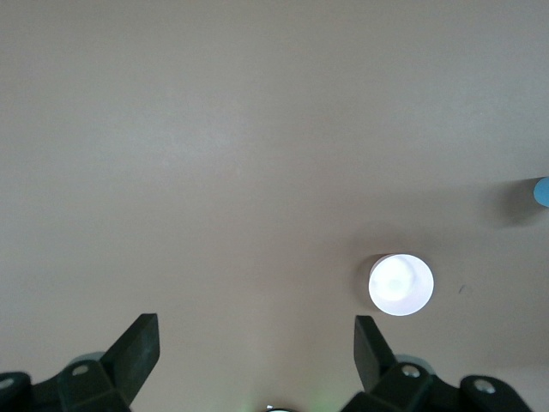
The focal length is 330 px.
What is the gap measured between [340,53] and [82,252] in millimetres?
636

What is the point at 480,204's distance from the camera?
627 millimetres

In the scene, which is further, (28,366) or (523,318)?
(28,366)

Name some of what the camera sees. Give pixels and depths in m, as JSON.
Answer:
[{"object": "table", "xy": [256, 343], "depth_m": 0.686}]

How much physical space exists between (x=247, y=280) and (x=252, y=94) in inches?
14.12

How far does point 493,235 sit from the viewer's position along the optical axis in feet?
2.080

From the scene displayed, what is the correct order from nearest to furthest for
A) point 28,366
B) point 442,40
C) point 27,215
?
point 442,40 → point 27,215 → point 28,366

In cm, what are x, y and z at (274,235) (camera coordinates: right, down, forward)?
(-0.4, 5.1, 65.3)

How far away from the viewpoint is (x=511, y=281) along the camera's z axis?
2.116 feet

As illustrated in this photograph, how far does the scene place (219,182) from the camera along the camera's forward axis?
25.28 inches

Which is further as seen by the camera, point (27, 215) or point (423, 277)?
point (27, 215)

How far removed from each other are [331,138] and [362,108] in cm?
7.8

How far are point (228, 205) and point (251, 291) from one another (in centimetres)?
18.0

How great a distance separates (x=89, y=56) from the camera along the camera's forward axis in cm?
61.9

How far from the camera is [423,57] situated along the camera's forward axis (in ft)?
1.950

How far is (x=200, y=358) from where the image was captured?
0.696 m

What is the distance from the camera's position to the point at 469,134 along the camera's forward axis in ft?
2.000

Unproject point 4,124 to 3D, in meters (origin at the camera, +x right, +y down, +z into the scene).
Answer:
(-0.532, -0.166, 0.644)
